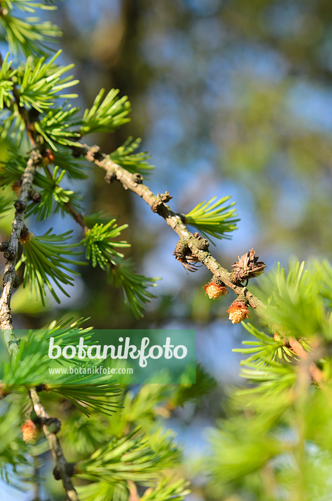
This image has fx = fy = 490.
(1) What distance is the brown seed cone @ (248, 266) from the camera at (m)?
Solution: About 0.214 m
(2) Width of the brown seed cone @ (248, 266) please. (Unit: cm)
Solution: About 1.4 cm
